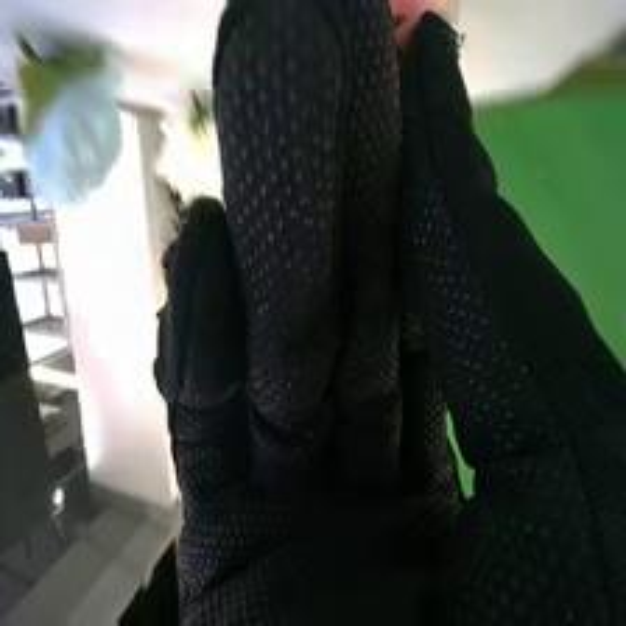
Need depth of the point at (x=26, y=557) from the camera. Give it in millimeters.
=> 2883
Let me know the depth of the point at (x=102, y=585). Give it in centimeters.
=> 276.9
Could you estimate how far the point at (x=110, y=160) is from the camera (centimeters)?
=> 14.9
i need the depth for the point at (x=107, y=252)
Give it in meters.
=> 2.832
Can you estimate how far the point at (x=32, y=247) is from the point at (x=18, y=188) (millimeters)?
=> 389
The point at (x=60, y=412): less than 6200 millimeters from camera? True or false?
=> True
